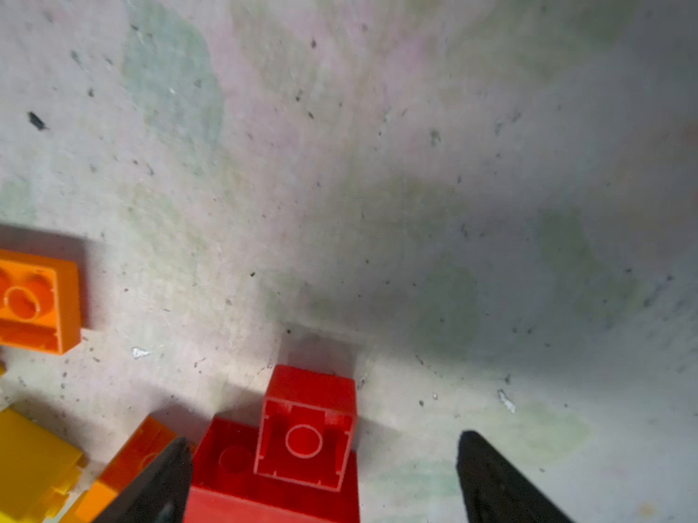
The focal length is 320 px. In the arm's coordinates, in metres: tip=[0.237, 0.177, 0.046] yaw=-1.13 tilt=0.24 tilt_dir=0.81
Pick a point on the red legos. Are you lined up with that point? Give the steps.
Red legos: at (305, 433)
Spot straight below the gripper: (321, 411)
Offset right in the image ~ -0.006 m
Offset up in the image ~ -0.010 m
Image right, in the arm's axes = (cos(yaw), sin(yaw)) = (cos(-1.13), sin(-1.13)) = (0.427, -0.904)
Image up, in the arm's axes = (-sin(yaw), cos(yaw)) = (0.904, 0.427)
Move = offset right * image right + offset up * image up = -0.006 * (0.427, -0.904) + (-0.010) * (0.904, 0.427) = (-0.012, 0.001) m
Target = tip + move = (0.237, 0.177) + (-0.012, 0.001) = (0.225, 0.178) m
Length of the move = sqrt((-0.012)**2 + 0.001**2) = 0.012 m
Lined up (within 0.02 m)? 0.012 < 0.02, so yes
